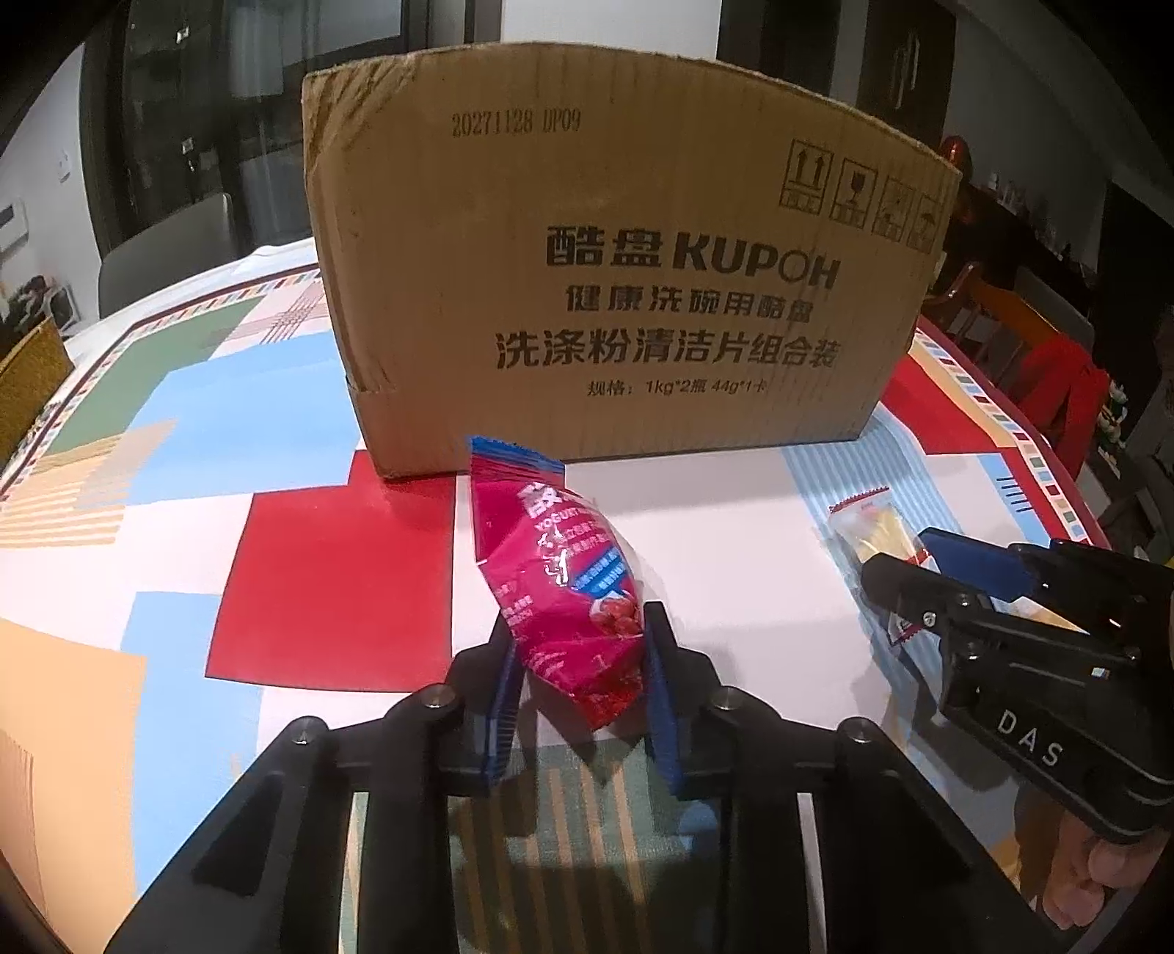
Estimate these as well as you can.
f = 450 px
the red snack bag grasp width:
31 mm
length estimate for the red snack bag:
70 mm
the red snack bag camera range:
98 mm
